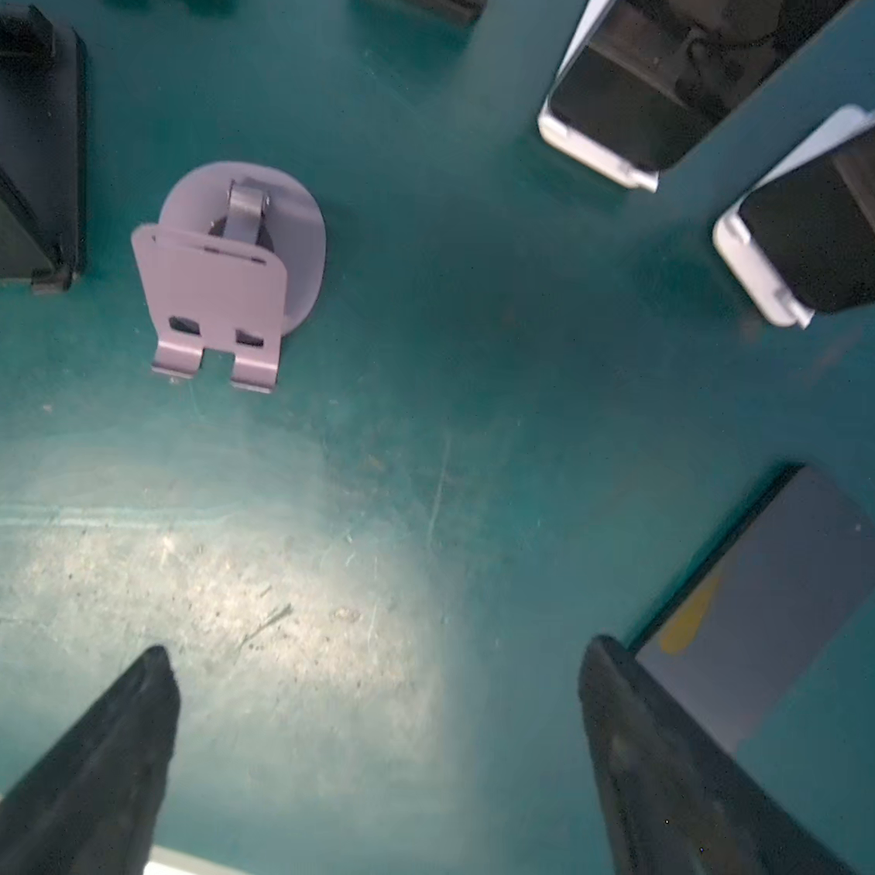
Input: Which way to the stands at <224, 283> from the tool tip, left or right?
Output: Left
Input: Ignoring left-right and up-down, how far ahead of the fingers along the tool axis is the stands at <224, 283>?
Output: Approx. 0.146 m
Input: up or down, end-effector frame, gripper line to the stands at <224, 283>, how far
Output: 0.030 m up
